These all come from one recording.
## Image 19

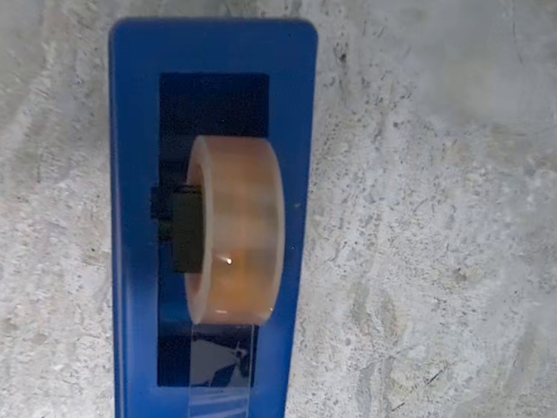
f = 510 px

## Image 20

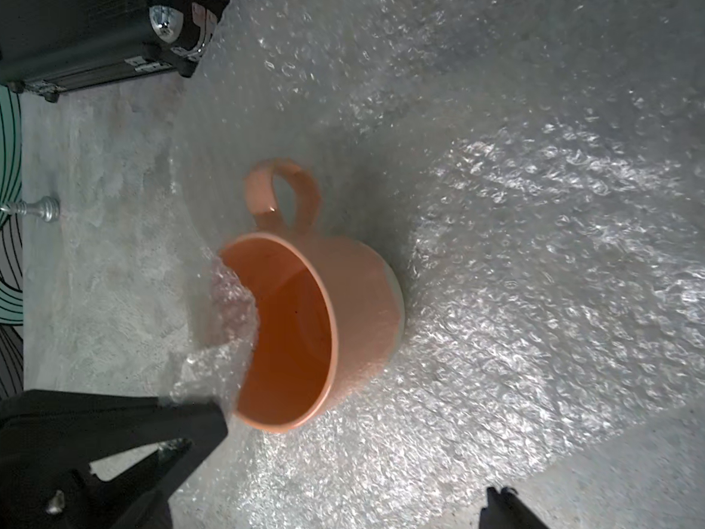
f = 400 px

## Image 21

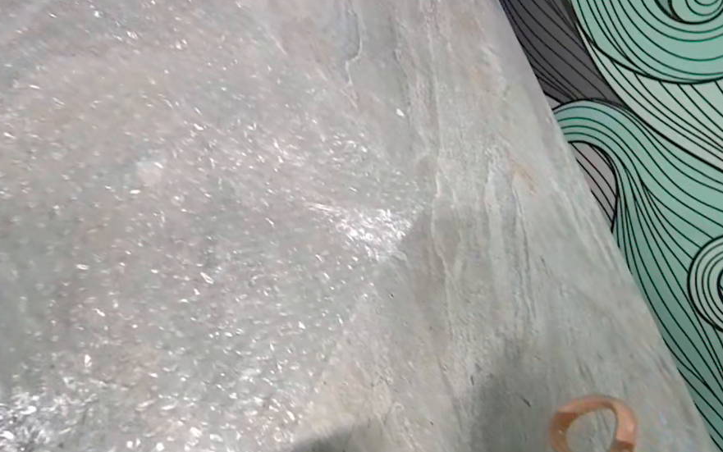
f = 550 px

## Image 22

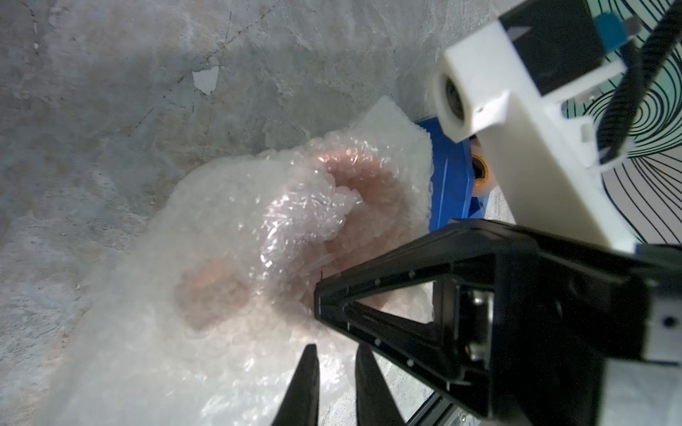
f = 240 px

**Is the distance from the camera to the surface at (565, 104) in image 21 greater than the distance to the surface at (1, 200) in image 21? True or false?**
true

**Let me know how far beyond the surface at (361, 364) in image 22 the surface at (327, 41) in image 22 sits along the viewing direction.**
5.0 inches

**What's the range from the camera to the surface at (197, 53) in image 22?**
6.4 inches

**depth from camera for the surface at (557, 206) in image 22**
3.5 inches

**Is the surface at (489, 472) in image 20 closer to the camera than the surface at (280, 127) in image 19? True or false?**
false

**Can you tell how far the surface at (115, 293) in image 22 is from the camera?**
5.9 inches

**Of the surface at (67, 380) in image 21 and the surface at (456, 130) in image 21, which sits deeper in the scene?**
the surface at (456, 130) in image 21

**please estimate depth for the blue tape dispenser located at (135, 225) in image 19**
5.7 inches

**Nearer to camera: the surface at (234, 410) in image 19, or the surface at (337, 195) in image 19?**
the surface at (234, 410) in image 19

